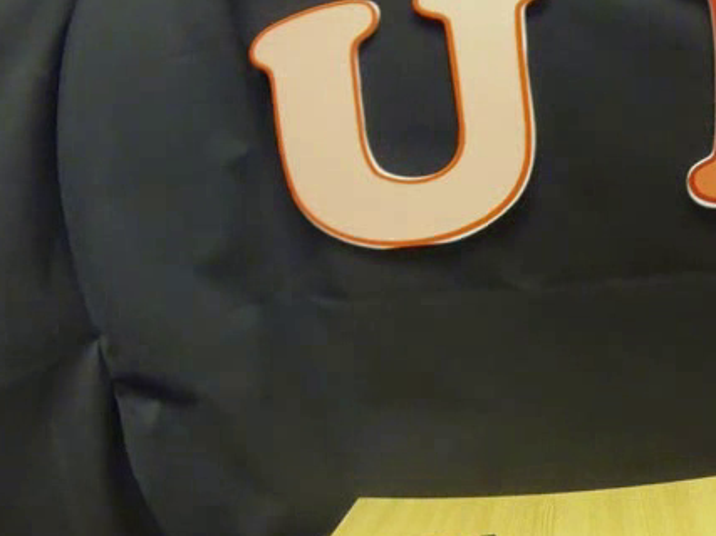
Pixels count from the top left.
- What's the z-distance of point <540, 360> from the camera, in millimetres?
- 525 millimetres
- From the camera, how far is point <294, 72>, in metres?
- 0.538 metres
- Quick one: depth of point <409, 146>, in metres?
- 0.506 metres
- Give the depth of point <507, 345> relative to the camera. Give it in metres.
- 0.534 metres
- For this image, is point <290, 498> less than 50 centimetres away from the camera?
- no
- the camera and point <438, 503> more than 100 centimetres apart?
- no
